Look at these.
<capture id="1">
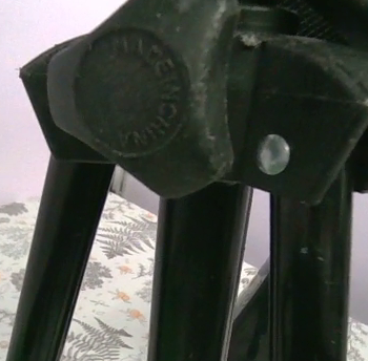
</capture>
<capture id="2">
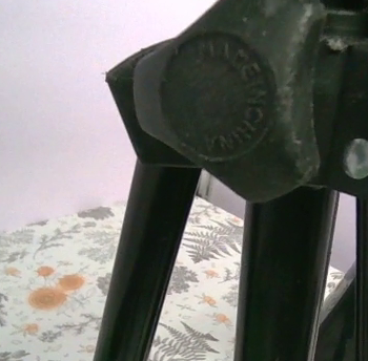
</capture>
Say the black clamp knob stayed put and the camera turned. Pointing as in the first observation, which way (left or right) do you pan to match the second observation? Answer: left
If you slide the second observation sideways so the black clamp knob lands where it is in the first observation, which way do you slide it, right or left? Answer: left
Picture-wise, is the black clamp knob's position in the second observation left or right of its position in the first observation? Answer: right
